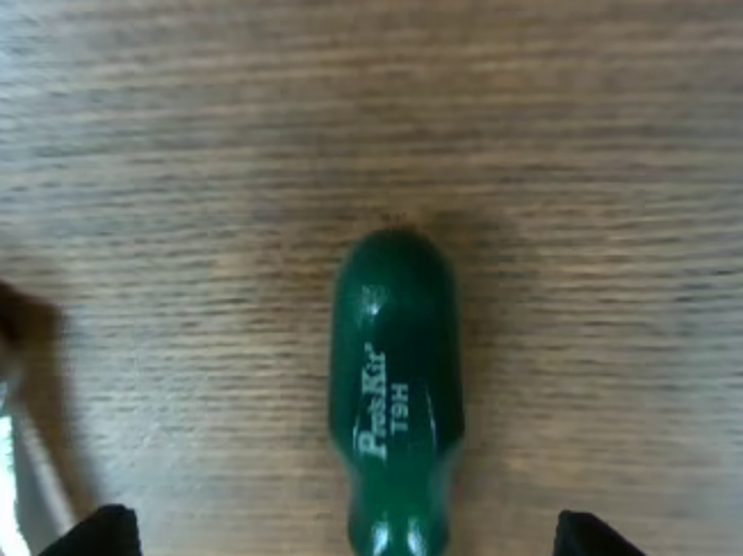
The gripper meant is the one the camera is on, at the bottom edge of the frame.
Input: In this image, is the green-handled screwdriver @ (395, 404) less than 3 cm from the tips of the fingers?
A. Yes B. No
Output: A
